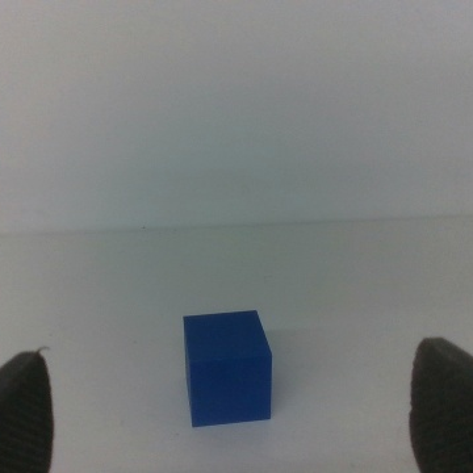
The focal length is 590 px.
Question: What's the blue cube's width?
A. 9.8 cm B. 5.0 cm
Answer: B

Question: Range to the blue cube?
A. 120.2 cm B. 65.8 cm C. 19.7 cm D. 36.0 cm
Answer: D

